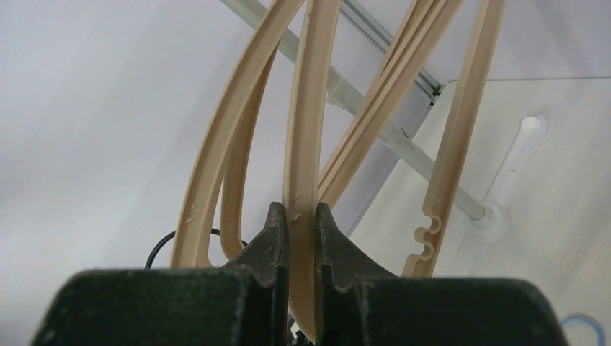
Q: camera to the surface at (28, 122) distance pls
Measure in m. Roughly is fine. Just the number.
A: 0.53
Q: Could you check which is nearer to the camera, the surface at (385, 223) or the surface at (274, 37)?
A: surface at (274, 37)
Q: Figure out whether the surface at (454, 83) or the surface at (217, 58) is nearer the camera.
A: surface at (217, 58)
